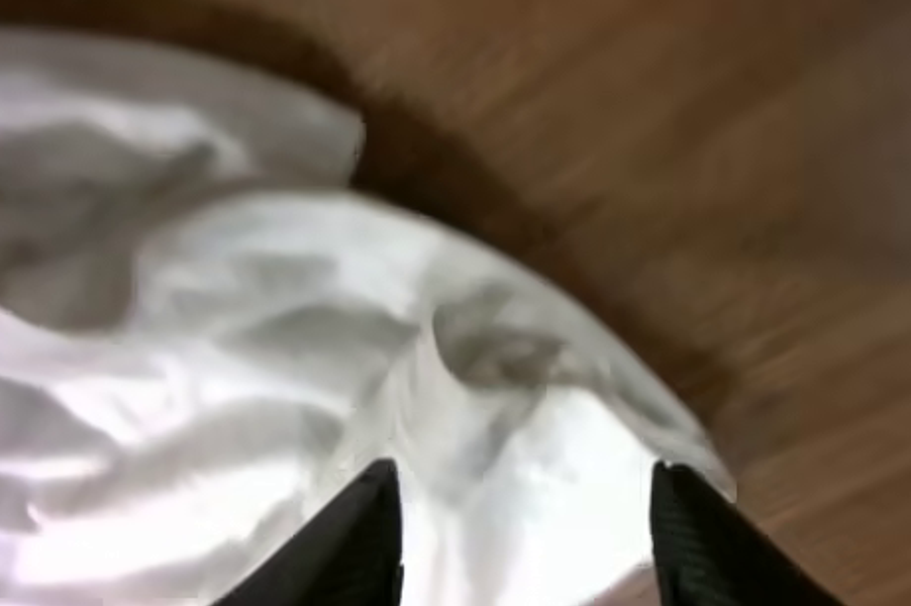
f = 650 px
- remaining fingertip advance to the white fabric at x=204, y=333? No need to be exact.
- 0.05 metres
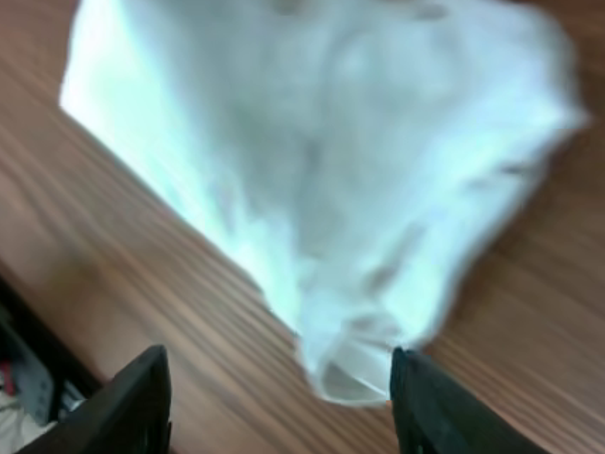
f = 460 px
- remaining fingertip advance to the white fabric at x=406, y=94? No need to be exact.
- 0.12 metres
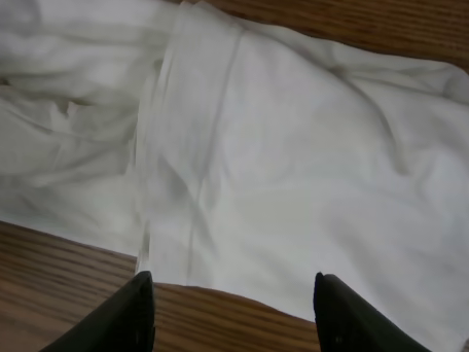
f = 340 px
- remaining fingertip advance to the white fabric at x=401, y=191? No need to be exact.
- 0.08 metres
